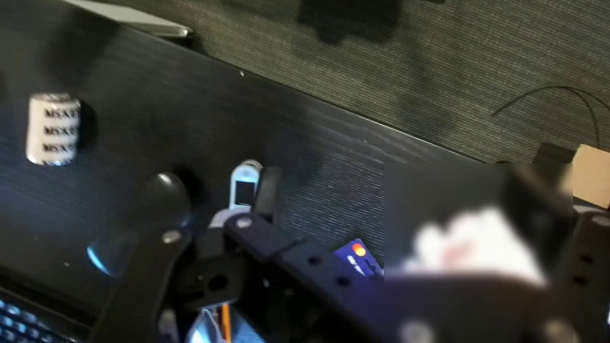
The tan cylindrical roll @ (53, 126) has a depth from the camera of 482mm.
